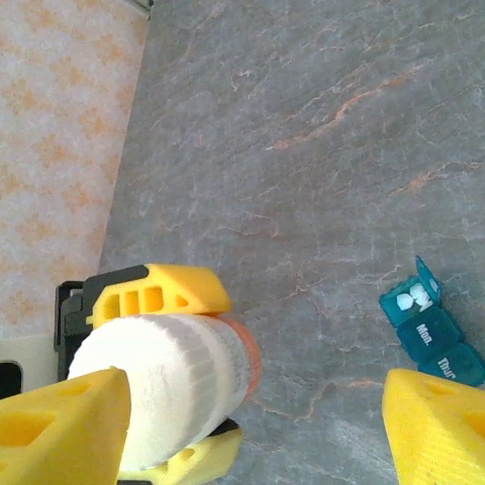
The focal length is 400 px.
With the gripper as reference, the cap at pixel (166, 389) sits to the left.
